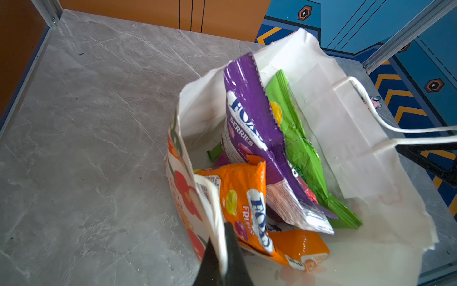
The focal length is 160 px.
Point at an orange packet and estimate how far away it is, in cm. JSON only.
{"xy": [243, 186], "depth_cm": 11.0}
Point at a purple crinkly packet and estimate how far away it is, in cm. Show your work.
Position in the image: (253, 135)
Edges: (223, 75), (303, 229)
Size in the image = sqrt((303 - 223)^2 + (229 - 75)^2) = 174 px
True size: about 11.1 cm
Distance from the camera = focal length * true size / size in the image = 160 * 11.1 / 174 = 10.2 cm
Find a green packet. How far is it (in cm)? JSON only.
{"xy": [303, 157], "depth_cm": 16.8}
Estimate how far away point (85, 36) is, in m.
0.42
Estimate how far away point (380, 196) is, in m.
0.13
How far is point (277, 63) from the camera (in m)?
0.17
